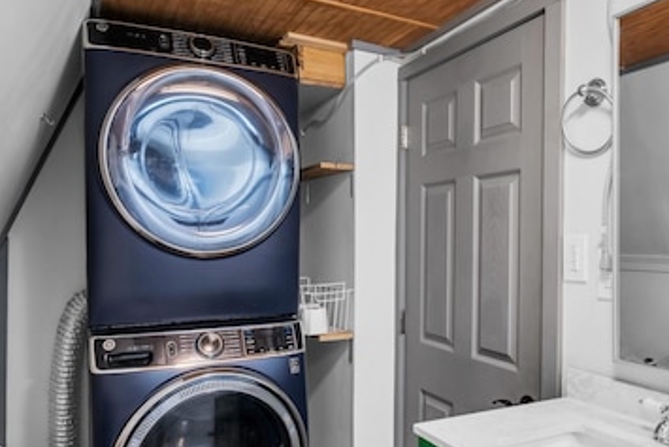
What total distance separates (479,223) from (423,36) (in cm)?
87

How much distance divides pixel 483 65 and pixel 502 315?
2.97 ft

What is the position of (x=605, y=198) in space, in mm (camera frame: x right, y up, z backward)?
(783, 71, -1577)

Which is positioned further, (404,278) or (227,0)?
(404,278)

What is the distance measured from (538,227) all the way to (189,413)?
133 centimetres

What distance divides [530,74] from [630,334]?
2.88 feet

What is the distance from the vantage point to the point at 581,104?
165 centimetres

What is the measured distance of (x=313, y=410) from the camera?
110 inches

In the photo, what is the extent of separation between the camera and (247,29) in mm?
2362

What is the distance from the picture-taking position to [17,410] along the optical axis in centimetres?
255

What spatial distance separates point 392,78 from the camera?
98.9 inches

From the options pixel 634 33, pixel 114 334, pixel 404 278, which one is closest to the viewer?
pixel 634 33

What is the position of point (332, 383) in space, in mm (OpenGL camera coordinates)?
(-1, -732, -2597)

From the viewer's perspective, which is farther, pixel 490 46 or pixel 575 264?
pixel 490 46

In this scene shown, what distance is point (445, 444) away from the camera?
1348 millimetres

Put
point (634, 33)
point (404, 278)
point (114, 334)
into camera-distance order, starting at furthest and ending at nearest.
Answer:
point (404, 278), point (114, 334), point (634, 33)

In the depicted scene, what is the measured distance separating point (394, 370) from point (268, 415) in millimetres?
658

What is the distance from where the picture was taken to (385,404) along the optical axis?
2.48m

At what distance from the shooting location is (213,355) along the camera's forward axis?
2.00m

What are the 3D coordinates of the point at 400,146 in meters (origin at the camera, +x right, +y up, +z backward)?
(0.30, 0.34, -2.48)

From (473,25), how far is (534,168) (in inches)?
24.7

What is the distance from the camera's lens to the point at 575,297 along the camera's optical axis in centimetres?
166
